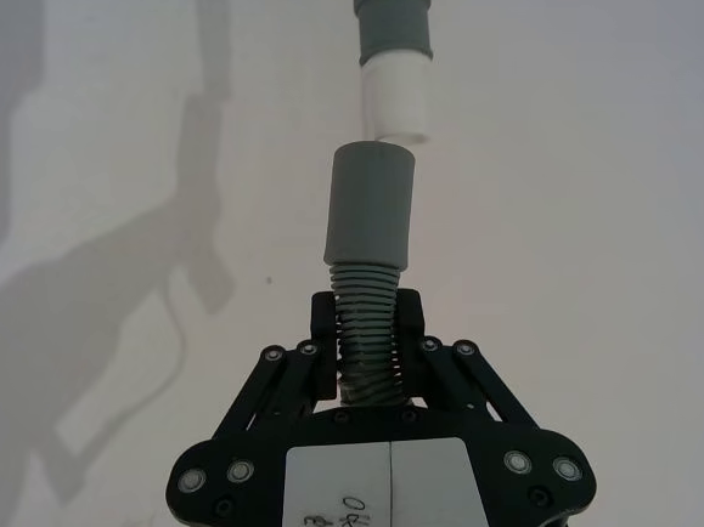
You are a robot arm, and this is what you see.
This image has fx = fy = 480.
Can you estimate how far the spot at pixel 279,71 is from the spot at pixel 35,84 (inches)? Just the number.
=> 6.2
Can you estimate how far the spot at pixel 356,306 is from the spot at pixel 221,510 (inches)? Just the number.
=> 3.3
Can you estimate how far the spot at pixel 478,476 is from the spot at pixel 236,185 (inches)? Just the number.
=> 9.6
